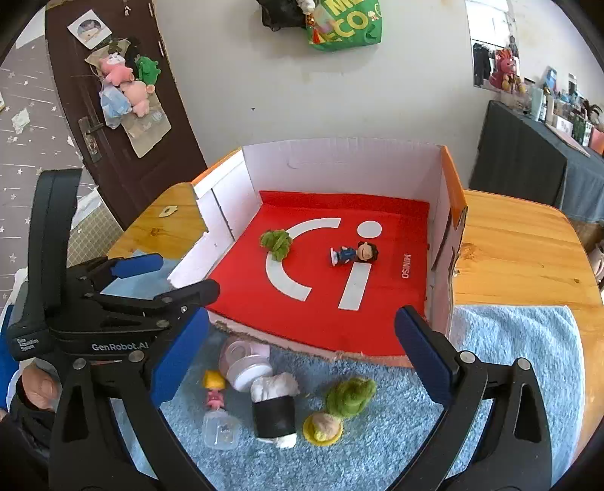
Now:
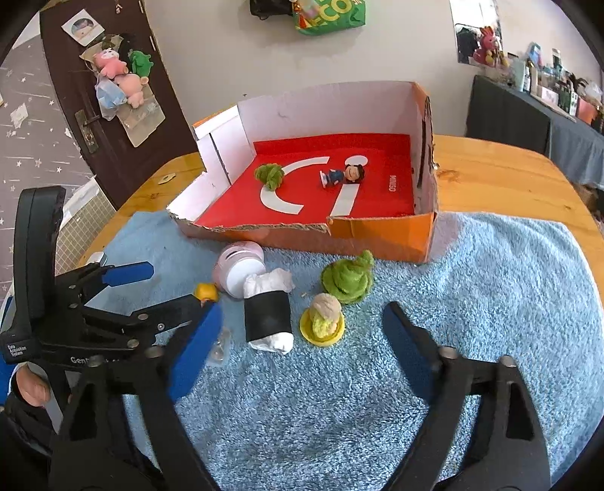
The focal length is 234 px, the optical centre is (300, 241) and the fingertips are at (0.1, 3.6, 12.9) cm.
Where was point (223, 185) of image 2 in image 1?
[226, 242]
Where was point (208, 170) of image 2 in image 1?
[210, 230]
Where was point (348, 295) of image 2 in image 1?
[348, 415]
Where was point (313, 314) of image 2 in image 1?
[315, 426]
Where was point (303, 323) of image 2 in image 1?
[306, 426]
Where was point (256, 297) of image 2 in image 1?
[263, 403]
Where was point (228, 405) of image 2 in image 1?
[238, 478]
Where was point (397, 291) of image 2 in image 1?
[394, 399]
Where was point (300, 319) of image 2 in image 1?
[303, 422]
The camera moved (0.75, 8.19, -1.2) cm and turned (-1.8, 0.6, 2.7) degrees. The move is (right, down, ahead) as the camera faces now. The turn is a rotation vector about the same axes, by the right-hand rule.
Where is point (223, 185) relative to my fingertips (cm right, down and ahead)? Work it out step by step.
Match in image 1: (226, 242)
Lens distortion: too large to triangulate
Depth ≈ 33.5 cm
Right of the camera ≈ -11.7 cm
Down from the camera ≈ -8.5 cm
Offset = (right, down, depth) − fingertips = (-11.7, -8.5, 33.5) − (0.1, 3.6, 12.9) = (-11.8, -12.1, 20.6) cm
Would closing now pinch that exact spot? no
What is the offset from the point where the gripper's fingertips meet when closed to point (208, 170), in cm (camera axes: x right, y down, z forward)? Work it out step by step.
Match in image 1: (210, 230)
Lens distortion: too large to triangulate
Depth ≈ 30.2 cm
Right of the camera ≈ -13.0 cm
Down from the camera ≈ -9.9 cm
Offset = (right, down, depth) − fingertips = (-13.0, -9.9, 30.2) − (0.1, 3.6, 12.9) = (-13.1, -13.5, 17.3) cm
Would closing now pinch that exact spot? no
